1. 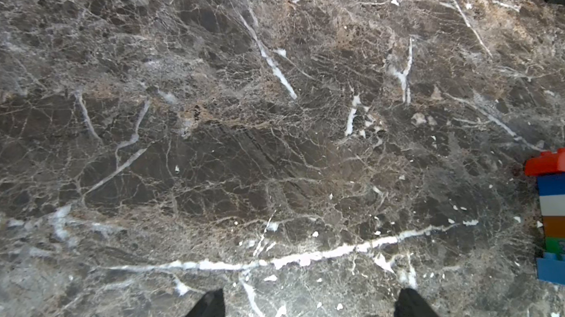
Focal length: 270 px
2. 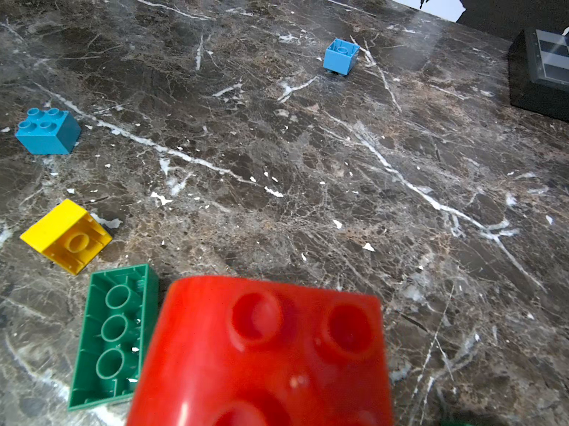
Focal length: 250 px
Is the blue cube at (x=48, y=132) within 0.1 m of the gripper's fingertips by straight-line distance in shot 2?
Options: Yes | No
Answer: No
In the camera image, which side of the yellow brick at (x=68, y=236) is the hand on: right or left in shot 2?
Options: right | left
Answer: right
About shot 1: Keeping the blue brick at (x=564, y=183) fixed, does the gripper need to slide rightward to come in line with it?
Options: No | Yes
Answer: Yes
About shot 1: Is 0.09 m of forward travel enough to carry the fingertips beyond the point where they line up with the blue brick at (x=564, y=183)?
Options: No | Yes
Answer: No
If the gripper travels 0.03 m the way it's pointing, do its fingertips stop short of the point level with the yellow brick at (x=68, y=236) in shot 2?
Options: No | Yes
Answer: Yes
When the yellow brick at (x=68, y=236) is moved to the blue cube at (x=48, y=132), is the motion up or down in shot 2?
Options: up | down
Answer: up
